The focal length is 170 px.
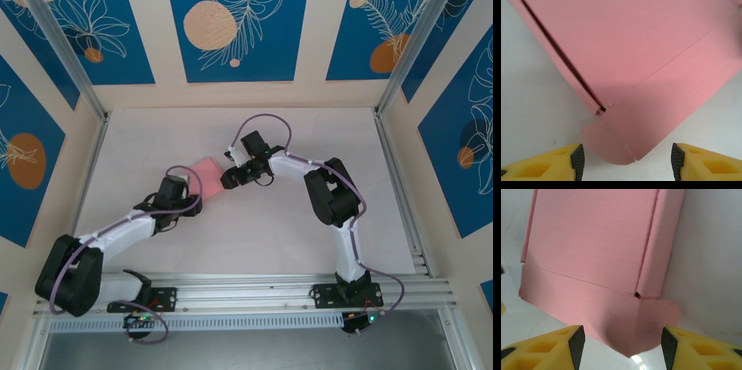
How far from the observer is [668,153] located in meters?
0.15

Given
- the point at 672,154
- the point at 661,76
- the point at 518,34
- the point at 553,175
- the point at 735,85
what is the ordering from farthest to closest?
the point at 735,85 → the point at 518,34 → the point at 661,76 → the point at 672,154 → the point at 553,175

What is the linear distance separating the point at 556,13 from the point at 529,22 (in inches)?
0.71

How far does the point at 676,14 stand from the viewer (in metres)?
0.13

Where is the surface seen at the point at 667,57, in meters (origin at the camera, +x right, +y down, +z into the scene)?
(0.033, -0.024, 0.119)

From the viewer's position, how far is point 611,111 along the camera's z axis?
108 mm

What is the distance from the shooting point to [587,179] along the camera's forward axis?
134 mm

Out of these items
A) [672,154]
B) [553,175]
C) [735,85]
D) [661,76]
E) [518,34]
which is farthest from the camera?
[735,85]

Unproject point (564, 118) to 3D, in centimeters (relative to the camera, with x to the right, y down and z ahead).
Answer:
(-4.8, 2.4, 14.1)

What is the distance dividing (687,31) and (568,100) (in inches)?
4.40

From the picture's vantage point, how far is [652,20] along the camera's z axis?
122 mm

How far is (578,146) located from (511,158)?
0.261 feet

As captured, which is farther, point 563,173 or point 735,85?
point 735,85

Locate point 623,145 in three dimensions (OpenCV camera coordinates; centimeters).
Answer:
(0.1, 3.5, 10.7)

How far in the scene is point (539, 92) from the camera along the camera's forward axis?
0.466ft

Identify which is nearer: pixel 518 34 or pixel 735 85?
pixel 518 34

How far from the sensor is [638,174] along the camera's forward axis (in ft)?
0.46

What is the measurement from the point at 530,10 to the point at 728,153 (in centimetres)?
20.3

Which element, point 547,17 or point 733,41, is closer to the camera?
point 547,17

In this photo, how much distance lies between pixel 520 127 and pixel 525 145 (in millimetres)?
15

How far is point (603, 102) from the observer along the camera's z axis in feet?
0.35

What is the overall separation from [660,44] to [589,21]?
0.171 ft

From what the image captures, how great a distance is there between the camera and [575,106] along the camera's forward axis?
5.67 inches
